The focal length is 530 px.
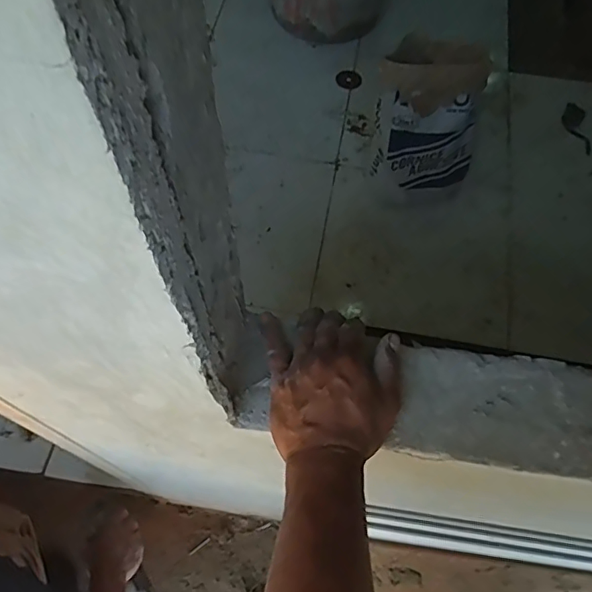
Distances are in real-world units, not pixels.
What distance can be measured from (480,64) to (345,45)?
78.9 centimetres

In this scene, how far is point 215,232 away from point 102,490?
1.054 m

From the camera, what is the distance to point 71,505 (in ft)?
3.747

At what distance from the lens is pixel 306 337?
0.448 m

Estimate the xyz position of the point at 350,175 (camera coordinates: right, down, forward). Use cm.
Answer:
(16.4, -36.0, 158.6)

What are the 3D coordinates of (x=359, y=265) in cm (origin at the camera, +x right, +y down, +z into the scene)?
(17.6, -8.3, 146.2)

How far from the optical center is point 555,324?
55.95 inches

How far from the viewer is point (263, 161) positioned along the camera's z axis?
1728 mm

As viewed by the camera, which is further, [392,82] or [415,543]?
[392,82]

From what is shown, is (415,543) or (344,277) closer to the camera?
(415,543)

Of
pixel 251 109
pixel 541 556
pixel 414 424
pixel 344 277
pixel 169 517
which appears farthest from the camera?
pixel 251 109

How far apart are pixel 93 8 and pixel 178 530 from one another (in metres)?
1.196

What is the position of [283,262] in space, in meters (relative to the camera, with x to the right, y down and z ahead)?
(-0.034, -0.094, 1.490)

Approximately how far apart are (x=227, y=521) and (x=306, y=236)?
2.569 feet

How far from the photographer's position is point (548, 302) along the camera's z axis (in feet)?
4.735

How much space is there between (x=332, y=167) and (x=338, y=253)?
0.320m

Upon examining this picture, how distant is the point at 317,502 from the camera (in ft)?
1.139

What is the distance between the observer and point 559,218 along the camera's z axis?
1577 mm

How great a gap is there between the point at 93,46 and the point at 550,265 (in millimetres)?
1567

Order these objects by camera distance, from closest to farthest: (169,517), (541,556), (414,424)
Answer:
(414,424) < (541,556) < (169,517)

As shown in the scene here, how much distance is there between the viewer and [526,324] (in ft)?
4.640

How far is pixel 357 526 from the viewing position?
35.4 centimetres

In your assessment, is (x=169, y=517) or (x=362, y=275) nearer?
(x=169, y=517)
